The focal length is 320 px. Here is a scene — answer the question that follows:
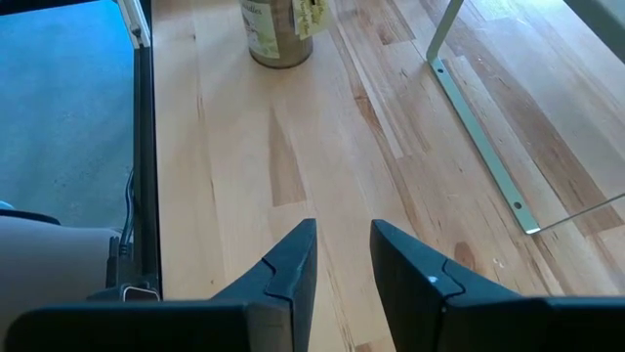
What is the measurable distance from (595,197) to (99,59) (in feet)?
6.159

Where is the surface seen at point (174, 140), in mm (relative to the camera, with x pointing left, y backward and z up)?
(148, -324, 37)

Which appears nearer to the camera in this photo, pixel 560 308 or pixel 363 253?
pixel 560 308

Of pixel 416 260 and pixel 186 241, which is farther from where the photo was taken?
pixel 186 241

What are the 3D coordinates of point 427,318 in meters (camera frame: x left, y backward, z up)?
(-0.022, -0.064, -0.029)

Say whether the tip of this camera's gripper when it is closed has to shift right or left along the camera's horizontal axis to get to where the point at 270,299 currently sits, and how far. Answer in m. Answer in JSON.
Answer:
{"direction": "left", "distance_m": 0.019}

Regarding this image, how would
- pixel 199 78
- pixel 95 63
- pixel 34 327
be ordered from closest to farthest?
1. pixel 34 327
2. pixel 199 78
3. pixel 95 63

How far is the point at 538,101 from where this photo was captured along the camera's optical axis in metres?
0.347

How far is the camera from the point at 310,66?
370 mm

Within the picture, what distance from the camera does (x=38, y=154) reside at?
1.265 meters

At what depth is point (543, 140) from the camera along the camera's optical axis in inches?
12.76

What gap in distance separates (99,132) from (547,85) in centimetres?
152.6

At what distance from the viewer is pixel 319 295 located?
10.08 inches

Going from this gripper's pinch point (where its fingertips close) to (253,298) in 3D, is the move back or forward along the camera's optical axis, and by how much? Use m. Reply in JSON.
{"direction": "back", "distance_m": 0.052}

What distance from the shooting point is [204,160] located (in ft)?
1.027

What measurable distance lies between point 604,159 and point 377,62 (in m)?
0.254

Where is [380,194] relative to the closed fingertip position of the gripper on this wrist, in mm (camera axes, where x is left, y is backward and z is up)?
(-47, -188, 2)

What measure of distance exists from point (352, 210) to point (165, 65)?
0.919 ft

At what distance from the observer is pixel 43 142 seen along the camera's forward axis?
4.238 ft

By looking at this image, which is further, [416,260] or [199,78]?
[199,78]

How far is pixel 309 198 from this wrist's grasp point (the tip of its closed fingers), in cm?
18.7

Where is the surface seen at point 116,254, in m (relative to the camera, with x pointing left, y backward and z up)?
(0.148, -0.230, -0.058)

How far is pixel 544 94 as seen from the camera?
352mm

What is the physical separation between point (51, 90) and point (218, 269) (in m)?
1.675

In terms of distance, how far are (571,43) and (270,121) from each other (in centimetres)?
38.4

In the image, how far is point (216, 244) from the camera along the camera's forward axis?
27.5 centimetres

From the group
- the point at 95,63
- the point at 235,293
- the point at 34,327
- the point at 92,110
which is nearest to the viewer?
the point at 34,327
